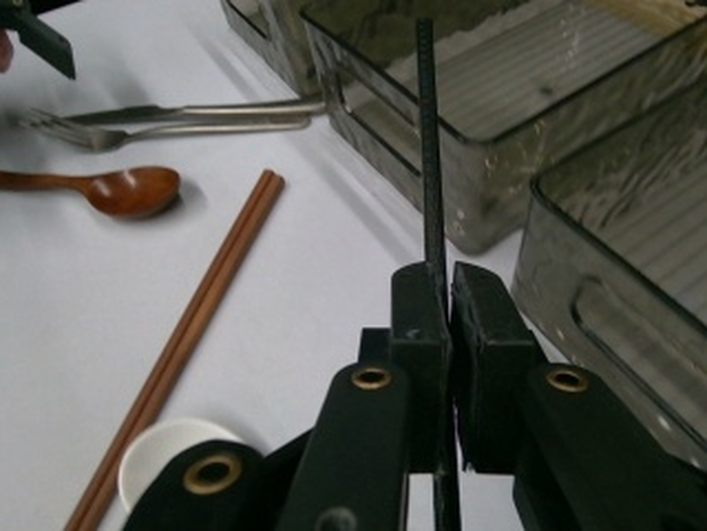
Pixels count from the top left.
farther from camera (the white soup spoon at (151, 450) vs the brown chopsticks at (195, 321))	the brown chopsticks
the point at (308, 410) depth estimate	21.4 centimetres
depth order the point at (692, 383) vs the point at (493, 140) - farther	the point at (493, 140)
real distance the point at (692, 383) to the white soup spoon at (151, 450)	19.5 centimetres
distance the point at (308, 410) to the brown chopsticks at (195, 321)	7.5 centimetres
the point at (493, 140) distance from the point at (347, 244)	10.4 centimetres
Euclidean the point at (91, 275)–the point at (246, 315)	10.1 centimetres
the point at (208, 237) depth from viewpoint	28.3 centimetres
